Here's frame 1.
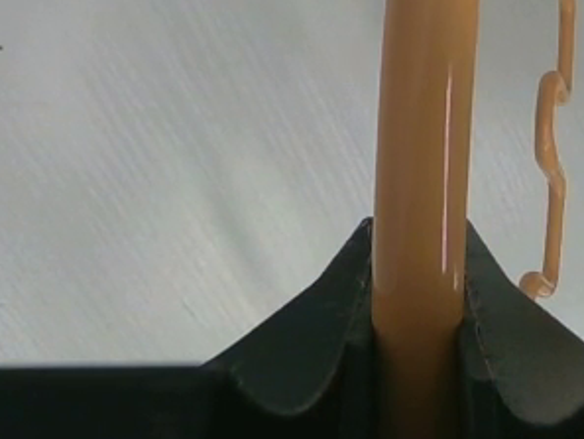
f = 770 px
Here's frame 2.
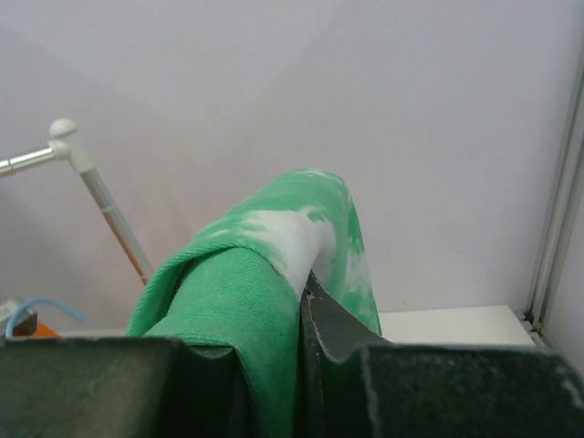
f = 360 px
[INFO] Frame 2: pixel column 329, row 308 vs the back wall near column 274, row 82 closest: pixel column 329, row 308
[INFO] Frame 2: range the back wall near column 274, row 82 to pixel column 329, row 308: 20.5 inches
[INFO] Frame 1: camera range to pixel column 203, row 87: 11.8 inches
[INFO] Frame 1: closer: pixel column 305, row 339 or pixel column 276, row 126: pixel column 305, row 339
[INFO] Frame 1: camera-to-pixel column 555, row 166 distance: 13.1 inches
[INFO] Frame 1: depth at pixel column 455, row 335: 3.7 inches
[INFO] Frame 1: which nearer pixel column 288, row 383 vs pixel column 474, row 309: pixel column 288, row 383
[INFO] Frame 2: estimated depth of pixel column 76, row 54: 21.8 inches
